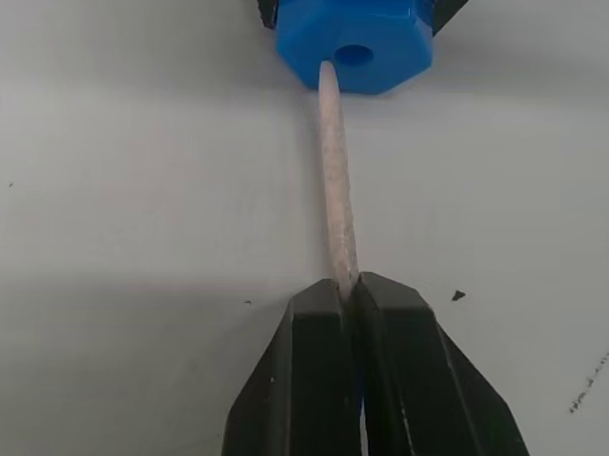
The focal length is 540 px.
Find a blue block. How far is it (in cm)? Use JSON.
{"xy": [356, 4], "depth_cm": 9.5}
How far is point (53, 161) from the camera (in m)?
0.109
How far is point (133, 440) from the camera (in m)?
0.096
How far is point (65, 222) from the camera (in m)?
0.105
